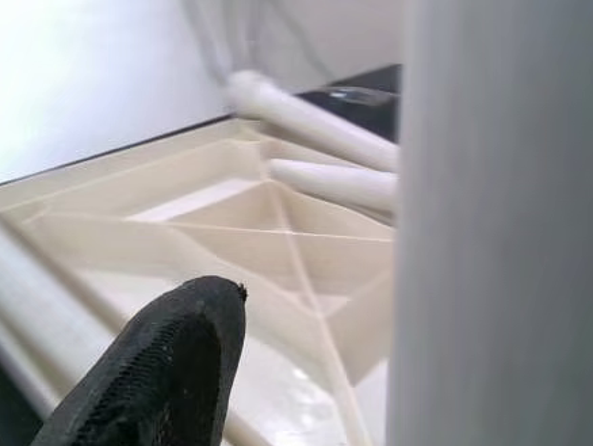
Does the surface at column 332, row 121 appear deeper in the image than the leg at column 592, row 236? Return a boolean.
true

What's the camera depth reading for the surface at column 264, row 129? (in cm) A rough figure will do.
Relative to the camera, the surface at column 264, row 129 sits at a depth of 49 cm.

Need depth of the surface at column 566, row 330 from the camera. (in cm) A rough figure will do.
In camera coordinates, the surface at column 566, row 330 has a depth of 5 cm.

